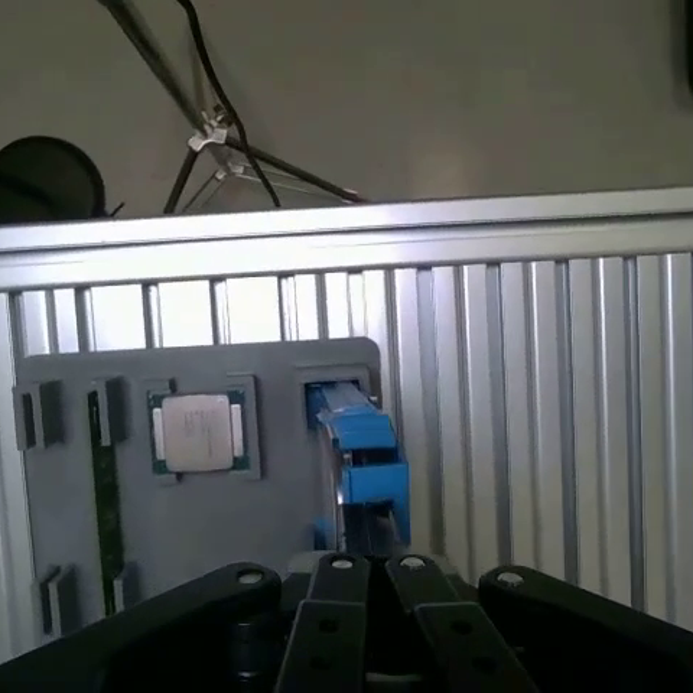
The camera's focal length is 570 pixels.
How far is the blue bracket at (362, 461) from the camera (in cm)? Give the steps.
Physical size ≈ 1.9 cm
Edges: (342, 470), (398, 447)
Size in pixels = √((398 − 342)² + (470 − 447)²) = 61 px
Depth = focal length × physical size ÷ size in pixels = 570 × 1.9 ÷ 61 = 17.8 cm
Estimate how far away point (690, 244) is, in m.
0.338
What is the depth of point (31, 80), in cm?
116.9
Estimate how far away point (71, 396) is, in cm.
32.2
